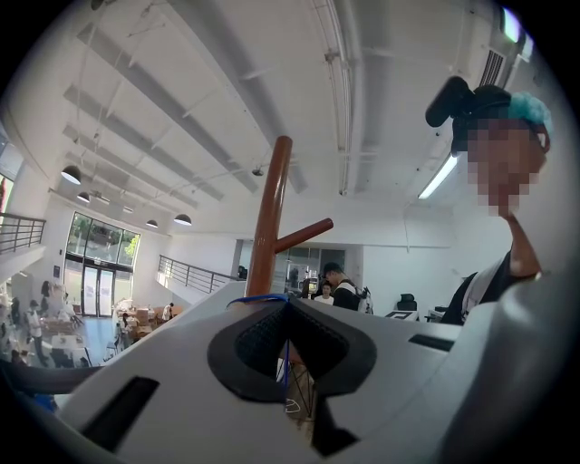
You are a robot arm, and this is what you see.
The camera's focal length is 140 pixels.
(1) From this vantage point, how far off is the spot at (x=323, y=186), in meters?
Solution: About 3.53 m
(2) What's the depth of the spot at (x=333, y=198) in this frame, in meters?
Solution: About 3.57 m
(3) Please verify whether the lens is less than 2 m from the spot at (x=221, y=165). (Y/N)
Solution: N
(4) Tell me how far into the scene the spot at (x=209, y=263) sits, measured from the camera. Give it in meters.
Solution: About 4.26 m
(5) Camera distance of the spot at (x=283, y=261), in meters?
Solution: About 5.37 m
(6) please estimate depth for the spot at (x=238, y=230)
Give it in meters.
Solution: About 4.11 m
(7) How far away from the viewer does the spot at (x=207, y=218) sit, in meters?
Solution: About 4.64 m
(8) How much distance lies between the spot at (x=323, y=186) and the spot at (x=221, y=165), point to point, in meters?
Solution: About 2.69 m
